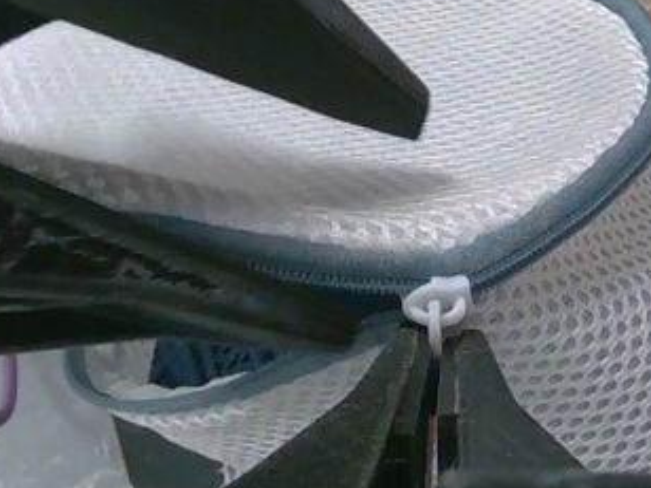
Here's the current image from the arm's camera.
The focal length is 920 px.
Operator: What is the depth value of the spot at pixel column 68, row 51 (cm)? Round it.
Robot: 17 cm
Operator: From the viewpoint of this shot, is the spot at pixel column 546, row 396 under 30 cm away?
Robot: yes
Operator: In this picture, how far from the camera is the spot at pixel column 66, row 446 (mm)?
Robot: 451 mm
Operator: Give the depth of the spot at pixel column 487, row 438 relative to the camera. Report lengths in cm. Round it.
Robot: 9 cm
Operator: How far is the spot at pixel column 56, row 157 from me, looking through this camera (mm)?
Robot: 139 mm
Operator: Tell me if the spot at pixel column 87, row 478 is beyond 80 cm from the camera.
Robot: no
